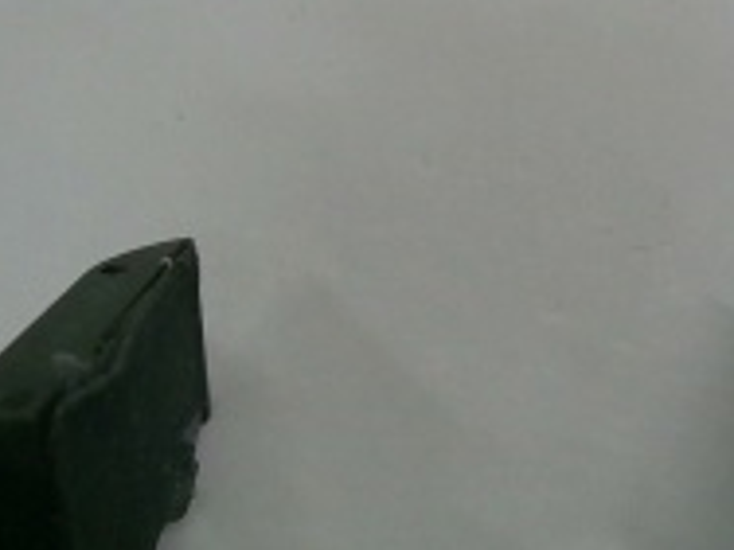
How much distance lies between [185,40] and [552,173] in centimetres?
6.5

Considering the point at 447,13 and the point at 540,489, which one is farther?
the point at 447,13

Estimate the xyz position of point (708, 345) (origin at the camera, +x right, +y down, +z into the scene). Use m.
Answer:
(0.048, 0.010, 0.117)

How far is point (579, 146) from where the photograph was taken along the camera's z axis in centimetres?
13.1

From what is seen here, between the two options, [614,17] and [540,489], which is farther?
[614,17]

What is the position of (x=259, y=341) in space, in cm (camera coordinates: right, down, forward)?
(-1.4, 0.9, 11.9)

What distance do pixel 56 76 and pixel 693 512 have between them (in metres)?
0.12

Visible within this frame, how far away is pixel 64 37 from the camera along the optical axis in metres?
0.14

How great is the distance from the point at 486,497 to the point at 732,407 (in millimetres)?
36

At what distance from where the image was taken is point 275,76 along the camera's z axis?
0.456 feet

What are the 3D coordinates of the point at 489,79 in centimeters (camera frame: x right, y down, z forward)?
(2.0, -3.2, 13.7)

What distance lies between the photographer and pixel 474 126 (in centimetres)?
13.3

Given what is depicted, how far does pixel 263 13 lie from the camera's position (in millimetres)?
145

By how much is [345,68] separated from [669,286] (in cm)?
6.2

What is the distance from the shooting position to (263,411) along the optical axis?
11.5 centimetres

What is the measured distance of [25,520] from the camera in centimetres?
6.7

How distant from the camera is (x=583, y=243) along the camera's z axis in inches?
4.87

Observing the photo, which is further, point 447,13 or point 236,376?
point 447,13

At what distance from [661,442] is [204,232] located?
0.233 ft

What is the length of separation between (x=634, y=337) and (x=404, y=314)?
0.03 m

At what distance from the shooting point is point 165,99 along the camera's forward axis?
13.8 centimetres
